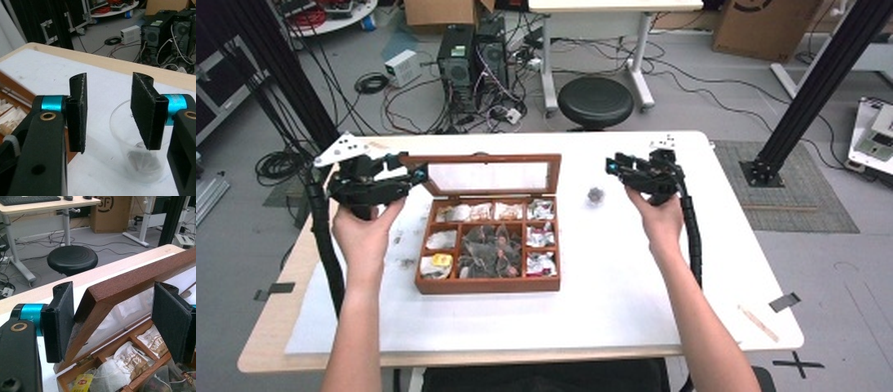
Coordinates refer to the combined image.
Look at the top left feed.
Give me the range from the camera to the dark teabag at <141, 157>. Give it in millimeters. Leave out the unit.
176
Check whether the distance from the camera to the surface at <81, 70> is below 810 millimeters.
yes
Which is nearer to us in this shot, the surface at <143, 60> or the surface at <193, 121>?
surface at <193, 121>
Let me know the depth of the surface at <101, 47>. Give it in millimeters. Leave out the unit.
2084
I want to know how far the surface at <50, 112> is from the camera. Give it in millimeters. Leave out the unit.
75
